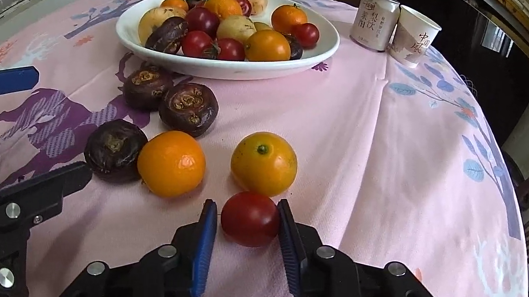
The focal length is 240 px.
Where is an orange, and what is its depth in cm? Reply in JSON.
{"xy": [170, 162], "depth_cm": 11.7}
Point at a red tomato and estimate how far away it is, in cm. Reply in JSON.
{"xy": [251, 220], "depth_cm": 10.6}
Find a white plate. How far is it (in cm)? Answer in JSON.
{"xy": [214, 69], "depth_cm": 17.1}
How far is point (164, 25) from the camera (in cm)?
17.5
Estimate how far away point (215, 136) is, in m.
0.165
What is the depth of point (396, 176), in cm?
15.2
